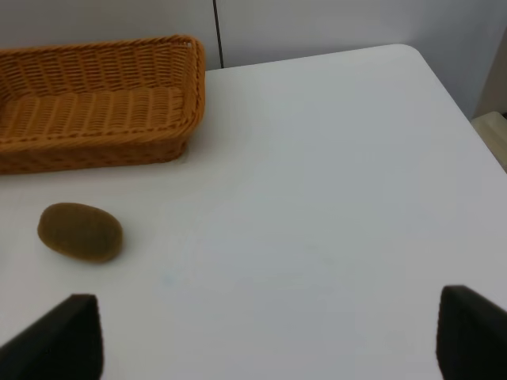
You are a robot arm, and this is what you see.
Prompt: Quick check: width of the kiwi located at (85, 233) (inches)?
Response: about 1.9 inches

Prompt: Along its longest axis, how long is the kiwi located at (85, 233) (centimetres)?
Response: about 7.5 centimetres

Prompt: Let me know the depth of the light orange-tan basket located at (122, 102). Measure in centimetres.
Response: about 62.7 centimetres

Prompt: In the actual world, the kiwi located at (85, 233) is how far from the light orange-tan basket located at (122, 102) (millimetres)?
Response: about 251 millimetres

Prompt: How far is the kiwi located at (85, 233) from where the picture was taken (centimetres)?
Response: about 43.0 centimetres

